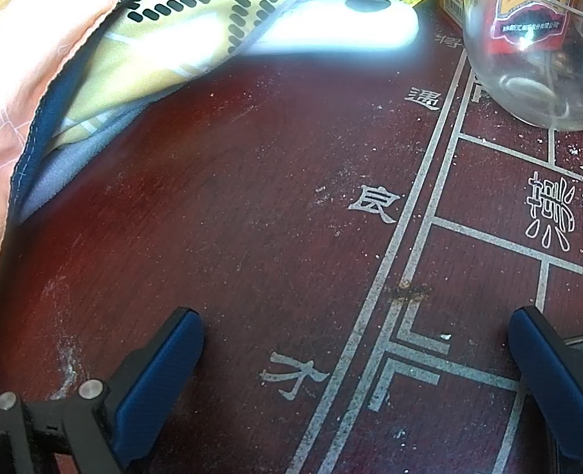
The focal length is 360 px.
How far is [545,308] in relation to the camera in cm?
10.5

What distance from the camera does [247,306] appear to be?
0.123 m

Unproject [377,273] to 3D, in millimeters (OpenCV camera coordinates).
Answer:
(30, 13, 123)

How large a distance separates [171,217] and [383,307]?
0.301 feet

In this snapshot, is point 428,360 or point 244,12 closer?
point 428,360

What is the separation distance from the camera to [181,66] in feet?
0.495

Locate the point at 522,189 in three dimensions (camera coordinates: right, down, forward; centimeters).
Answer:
(9.9, -2.0, 13.3)

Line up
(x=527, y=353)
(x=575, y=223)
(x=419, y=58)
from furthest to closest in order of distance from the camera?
(x=419, y=58)
(x=575, y=223)
(x=527, y=353)

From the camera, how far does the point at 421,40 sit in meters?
0.196

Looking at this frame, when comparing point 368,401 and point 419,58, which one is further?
point 419,58

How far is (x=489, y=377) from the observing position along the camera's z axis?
3.80 inches

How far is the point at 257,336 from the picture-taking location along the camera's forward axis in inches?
4.61

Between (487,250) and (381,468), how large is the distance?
0.283 feet

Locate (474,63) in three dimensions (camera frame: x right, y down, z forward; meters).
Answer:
(0.091, -0.091, 0.154)

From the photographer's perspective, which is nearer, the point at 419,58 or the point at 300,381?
the point at 300,381

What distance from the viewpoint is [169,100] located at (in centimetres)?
18.9

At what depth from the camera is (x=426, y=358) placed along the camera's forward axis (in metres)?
0.104

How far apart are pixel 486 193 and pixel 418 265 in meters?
0.048

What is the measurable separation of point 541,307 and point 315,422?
0.088m

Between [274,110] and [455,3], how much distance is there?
0.153 meters

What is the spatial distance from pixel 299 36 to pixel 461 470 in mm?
203

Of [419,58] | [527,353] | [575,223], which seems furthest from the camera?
[419,58]

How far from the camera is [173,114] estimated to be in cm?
18.2
